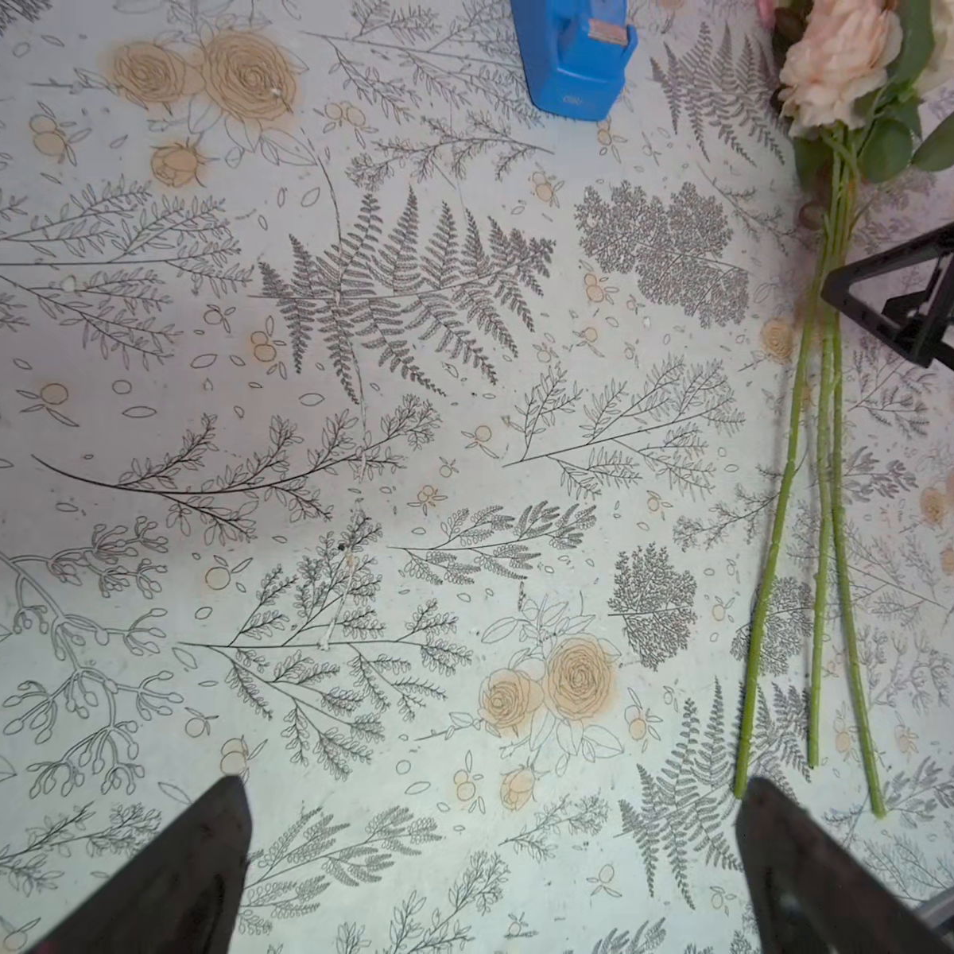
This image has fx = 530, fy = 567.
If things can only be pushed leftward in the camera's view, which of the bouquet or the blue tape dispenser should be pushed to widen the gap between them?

the blue tape dispenser

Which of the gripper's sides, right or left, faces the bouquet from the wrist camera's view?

right

